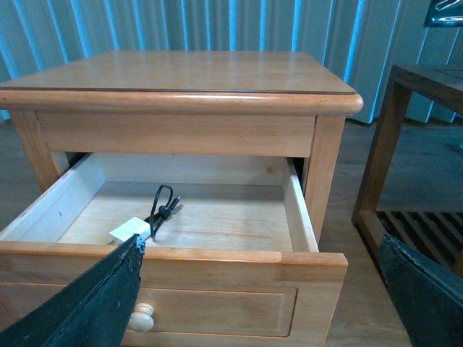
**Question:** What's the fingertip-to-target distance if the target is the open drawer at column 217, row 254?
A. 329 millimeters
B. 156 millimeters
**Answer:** B

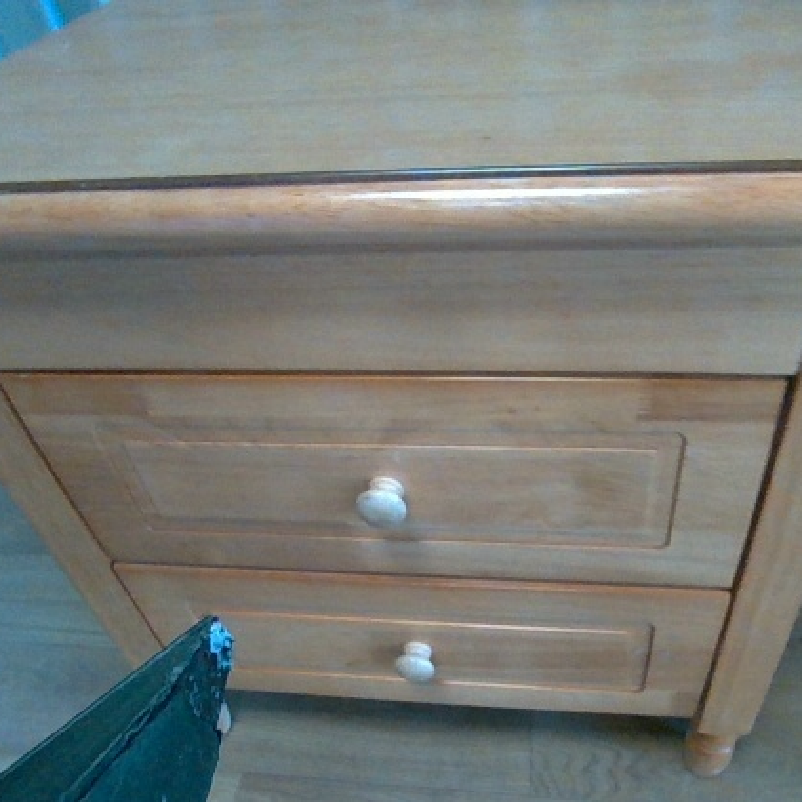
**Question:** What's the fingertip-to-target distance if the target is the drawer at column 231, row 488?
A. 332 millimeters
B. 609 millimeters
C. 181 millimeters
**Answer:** A

